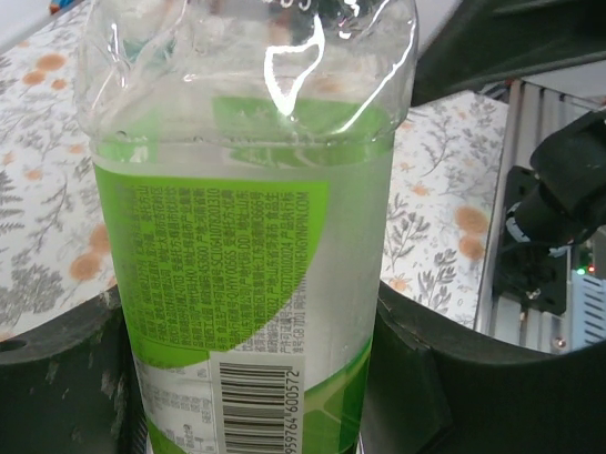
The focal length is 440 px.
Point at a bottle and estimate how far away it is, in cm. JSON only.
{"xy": [244, 83], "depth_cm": 6.4}
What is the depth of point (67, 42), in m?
0.662
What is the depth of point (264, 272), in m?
0.071
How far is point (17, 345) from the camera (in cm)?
7.6
